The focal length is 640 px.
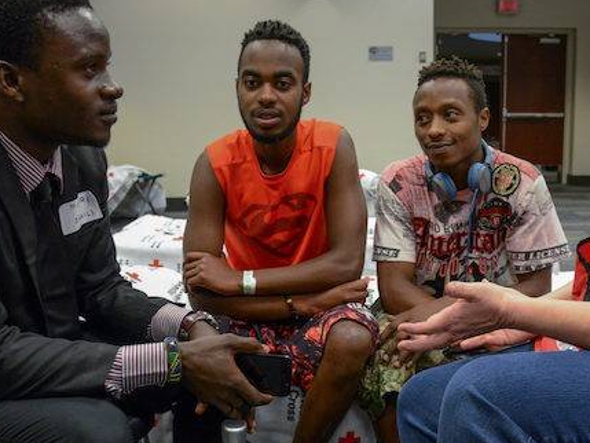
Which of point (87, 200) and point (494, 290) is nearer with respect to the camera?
point (494, 290)

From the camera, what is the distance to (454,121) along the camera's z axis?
1.67 meters

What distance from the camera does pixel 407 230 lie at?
1683 mm

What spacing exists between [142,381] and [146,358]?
39mm

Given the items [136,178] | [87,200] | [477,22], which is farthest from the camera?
[477,22]

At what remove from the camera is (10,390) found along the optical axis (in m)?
1.07

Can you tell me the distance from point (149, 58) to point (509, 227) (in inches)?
182

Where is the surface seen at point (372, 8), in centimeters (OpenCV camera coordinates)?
(65, -178, 528)

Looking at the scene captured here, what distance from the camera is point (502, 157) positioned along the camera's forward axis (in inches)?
66.1

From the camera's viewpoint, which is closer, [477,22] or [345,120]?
[345,120]

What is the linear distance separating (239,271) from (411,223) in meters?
0.47

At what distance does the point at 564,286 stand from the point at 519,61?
7.33m

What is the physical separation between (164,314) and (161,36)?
466 cm

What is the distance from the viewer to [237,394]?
3.76ft

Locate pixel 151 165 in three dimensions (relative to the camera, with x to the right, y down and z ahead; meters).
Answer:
(-1.26, -0.50, 5.87)

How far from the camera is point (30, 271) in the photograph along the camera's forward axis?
118 cm

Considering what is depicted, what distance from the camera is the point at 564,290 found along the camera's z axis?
1.15 m

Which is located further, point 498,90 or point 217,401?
point 498,90

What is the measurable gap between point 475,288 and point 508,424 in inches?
8.0

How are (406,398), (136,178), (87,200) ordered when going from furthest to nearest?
(136,178)
(87,200)
(406,398)

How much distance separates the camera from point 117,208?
4.97m

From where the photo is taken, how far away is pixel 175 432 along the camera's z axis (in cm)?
150

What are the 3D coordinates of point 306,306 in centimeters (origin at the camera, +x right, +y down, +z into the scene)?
(3, 20, 155)
